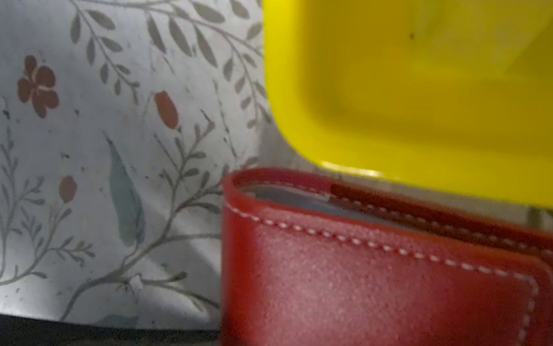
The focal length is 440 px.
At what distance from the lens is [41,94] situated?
0.148 meters

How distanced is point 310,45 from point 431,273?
4.3 centimetres

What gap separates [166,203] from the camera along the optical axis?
0.132 metres

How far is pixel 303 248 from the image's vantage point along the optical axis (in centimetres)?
8.6

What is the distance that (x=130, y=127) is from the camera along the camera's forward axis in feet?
0.436

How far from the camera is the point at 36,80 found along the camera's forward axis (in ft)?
0.485

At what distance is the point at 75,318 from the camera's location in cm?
16.5

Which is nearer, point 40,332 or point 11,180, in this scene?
point 40,332

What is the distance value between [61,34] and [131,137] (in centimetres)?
3.3

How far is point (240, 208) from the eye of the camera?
0.091 m

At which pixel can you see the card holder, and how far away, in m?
(388, 322), 0.081 m

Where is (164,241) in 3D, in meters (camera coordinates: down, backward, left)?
(0.019, -0.135, 0.031)

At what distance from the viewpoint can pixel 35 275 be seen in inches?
6.71

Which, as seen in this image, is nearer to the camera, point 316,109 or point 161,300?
point 316,109

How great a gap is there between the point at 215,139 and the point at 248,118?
1.1 centimetres

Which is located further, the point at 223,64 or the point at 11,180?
the point at 11,180

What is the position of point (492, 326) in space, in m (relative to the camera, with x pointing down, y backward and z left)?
(0.026, -0.072, -0.039)

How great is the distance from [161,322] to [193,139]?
0.058 m
